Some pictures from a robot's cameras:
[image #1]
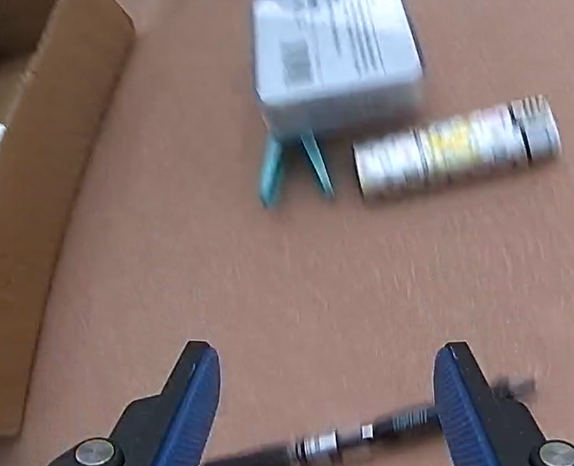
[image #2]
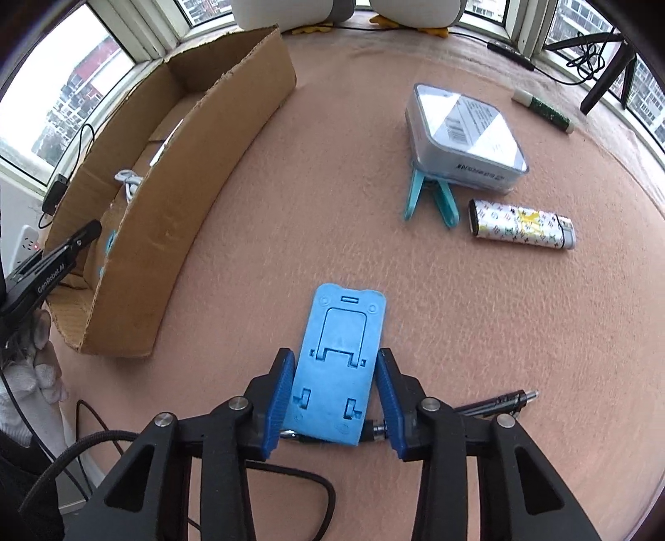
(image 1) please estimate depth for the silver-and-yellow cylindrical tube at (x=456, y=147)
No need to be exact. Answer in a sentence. The silver-and-yellow cylindrical tube at (x=456, y=147) sits 191 millimeters from the camera.
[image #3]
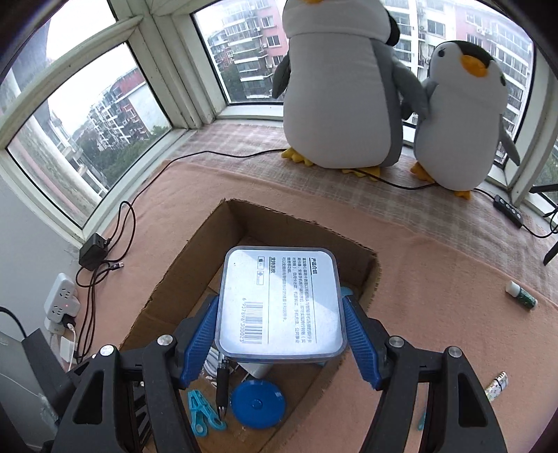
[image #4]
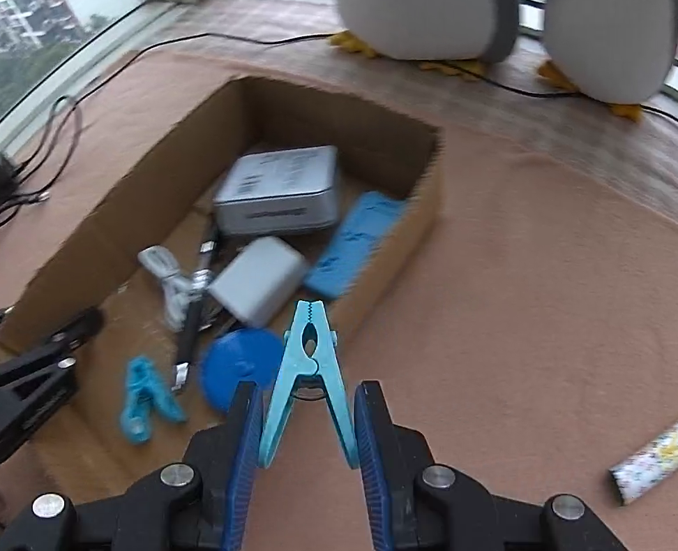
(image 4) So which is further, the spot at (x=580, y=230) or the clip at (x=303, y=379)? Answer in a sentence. Of the spot at (x=580, y=230) and the clip at (x=303, y=379), the one sitting further away is the spot at (x=580, y=230).
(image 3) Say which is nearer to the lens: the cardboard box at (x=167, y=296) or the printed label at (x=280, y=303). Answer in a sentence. Comparing the cardboard box at (x=167, y=296) and the printed label at (x=280, y=303), the smaller distance from the camera belongs to the printed label.
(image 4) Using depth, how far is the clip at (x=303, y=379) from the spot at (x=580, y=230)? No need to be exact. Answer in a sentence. The clip at (x=303, y=379) and the spot at (x=580, y=230) are 224 millimeters apart.
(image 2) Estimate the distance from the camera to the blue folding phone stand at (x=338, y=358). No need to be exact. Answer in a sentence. The blue folding phone stand at (x=338, y=358) lies at roughly 117 millimeters from the camera.
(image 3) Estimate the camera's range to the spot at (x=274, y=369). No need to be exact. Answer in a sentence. Relative to the camera, the spot at (x=274, y=369) sits at a depth of 179 millimeters.
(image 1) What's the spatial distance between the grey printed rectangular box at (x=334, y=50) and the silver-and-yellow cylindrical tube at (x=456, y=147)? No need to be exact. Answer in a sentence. Between the grey printed rectangular box at (x=334, y=50) and the silver-and-yellow cylindrical tube at (x=456, y=147), the distance is 63 millimeters.
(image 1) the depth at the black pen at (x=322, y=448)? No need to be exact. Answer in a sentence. The depth at the black pen at (x=322, y=448) is 184 millimeters.
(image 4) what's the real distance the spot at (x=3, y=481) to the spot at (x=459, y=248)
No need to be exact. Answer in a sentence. The Euclidean distance from the spot at (x=3, y=481) to the spot at (x=459, y=248) measures 362 millimeters.
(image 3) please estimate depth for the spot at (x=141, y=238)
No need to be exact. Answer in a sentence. The spot at (x=141, y=238) sits 316 millimeters from the camera.
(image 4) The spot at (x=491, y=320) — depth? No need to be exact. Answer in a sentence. In camera coordinates, the spot at (x=491, y=320) has a depth of 234 millimeters.
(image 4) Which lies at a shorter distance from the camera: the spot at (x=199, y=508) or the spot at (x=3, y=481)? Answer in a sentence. Of the spot at (x=199, y=508) and the spot at (x=3, y=481), the shallower in depth is the spot at (x=199, y=508).
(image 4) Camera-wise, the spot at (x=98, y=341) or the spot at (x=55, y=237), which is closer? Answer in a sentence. When the spot at (x=98, y=341) and the spot at (x=55, y=237) are compared by distance to the camera, the closer is the spot at (x=98, y=341).
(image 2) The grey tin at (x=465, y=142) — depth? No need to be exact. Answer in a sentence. The grey tin at (x=465, y=142) sits 107 millimeters from the camera.
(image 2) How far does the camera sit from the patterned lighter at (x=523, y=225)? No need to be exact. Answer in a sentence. The distance from the camera to the patterned lighter at (x=523, y=225) comes out to 117 millimeters.
